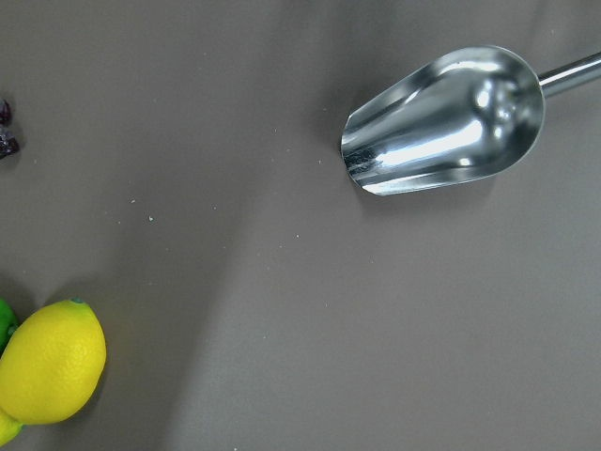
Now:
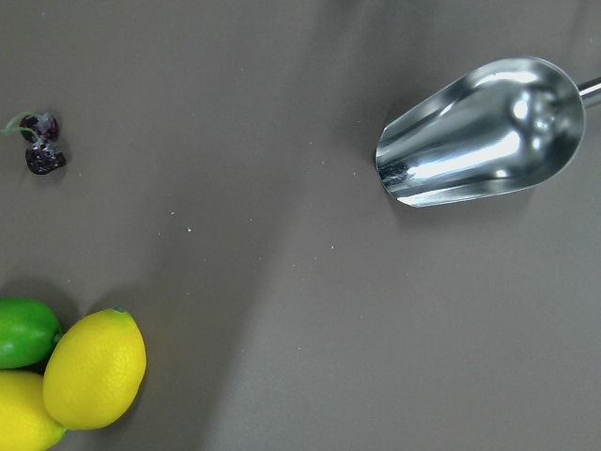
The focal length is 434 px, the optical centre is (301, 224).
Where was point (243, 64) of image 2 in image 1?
[206, 47]
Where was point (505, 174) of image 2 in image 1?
[468, 162]
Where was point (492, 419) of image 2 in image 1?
[454, 403]
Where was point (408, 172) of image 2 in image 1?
[374, 160]
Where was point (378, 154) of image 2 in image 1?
[344, 142]
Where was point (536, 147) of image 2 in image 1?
[498, 136]
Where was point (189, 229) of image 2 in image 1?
[150, 218]
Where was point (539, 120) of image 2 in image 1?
[501, 109]
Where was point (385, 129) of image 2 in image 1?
[350, 116]
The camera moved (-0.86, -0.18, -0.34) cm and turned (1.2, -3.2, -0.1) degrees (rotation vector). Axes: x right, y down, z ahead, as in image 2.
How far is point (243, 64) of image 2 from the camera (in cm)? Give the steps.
Match in image 1: (206, 47)
Lens distortion: small
With the camera's turn undone = (206, 47) rotated by (-1.2, 3.2, 0.1) degrees = (232, 59)
Disparity in x = 232 - 243 = -11 px
Pixels from centre = 232 - 301 = -69 px
Depth = (focal length * move right - pixels from centre * move ahead) / disparity = (434 * (-0.86) - (-69) * (-0.34)) / (-11) = (-373.24 - 23.46) / (-11) = -396.7 / (-11) = 36.1 cm
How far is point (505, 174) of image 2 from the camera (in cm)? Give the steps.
Match in image 1: (468, 162)
Lens distortion: small
With the camera's turn undone = (468, 162) rotated by (-1.2, 3.2, 0.1) degrees = (496, 170)
Disparity in x = 496 - 505 = -9 px, too small to triangulate
Depth by eye ≈ 32.7 cm
